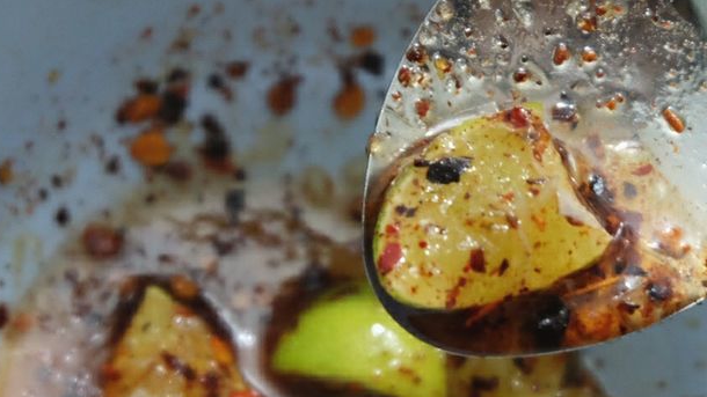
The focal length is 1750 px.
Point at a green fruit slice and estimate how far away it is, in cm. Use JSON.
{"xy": [482, 218], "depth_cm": 16.5}
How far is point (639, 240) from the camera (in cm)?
16.6
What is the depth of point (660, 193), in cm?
16.6
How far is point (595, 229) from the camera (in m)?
0.164
